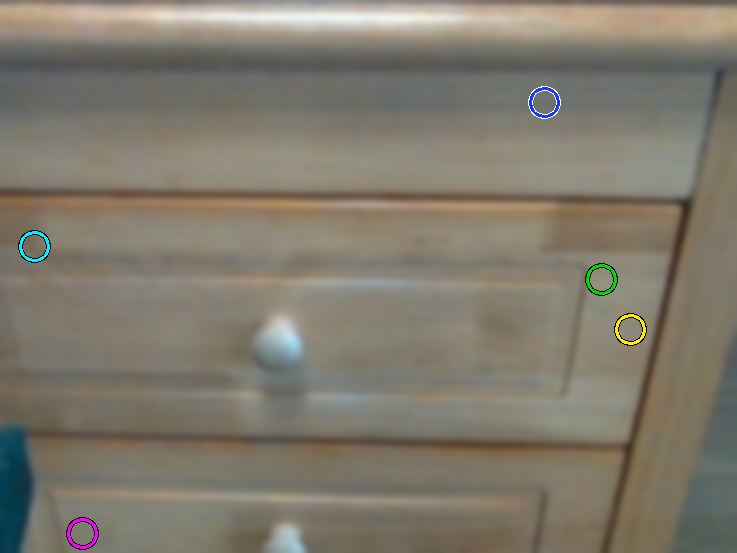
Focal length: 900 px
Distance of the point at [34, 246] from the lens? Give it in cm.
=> Roughly 41.7 centimetres.
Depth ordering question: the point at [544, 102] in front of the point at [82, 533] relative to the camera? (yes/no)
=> yes
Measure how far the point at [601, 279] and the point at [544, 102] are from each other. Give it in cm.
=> I get 10.0 centimetres.
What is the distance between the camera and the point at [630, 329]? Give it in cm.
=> Roughly 45.6 centimetres from the viewpoint.
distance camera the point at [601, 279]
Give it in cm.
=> Somewhere near 43.9 centimetres.
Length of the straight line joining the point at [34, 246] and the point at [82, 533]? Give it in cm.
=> Roughly 20.8 centimetres.
